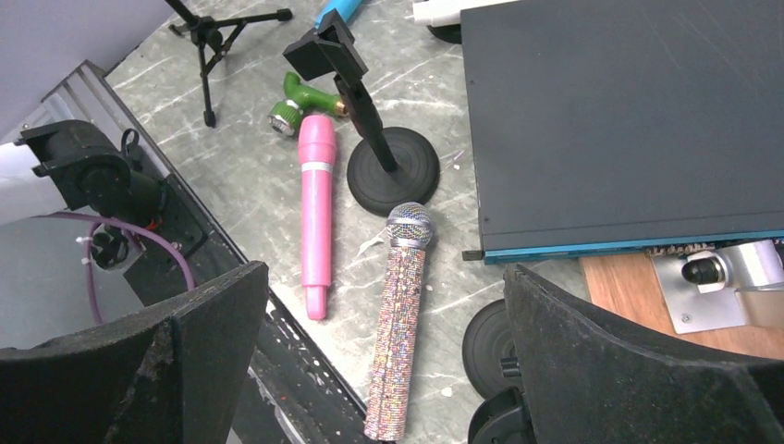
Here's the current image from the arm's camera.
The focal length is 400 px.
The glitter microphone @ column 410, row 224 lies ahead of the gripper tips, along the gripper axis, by 18 centimetres.
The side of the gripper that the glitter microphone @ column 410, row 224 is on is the right.
